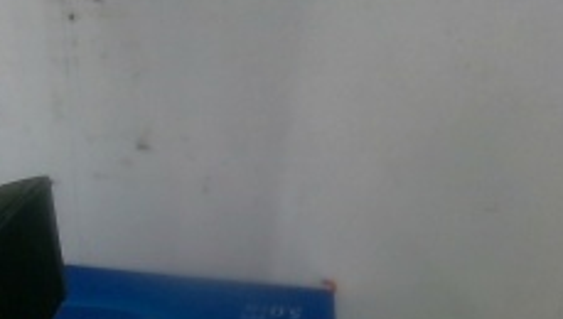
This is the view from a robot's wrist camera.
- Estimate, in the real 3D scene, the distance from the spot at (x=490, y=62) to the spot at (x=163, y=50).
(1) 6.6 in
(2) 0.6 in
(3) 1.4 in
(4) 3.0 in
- 1
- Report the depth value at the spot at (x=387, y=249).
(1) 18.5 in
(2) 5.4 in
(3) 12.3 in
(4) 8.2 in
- 3
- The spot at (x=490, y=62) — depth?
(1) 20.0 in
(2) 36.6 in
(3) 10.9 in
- 3
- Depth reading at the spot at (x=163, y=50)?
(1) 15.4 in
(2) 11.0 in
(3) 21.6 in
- 2
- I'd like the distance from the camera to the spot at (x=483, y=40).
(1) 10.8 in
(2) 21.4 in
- 1
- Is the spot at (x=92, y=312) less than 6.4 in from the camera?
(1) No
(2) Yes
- 1
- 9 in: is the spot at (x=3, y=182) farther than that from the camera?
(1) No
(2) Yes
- 2
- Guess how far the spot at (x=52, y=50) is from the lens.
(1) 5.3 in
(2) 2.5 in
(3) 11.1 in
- 3
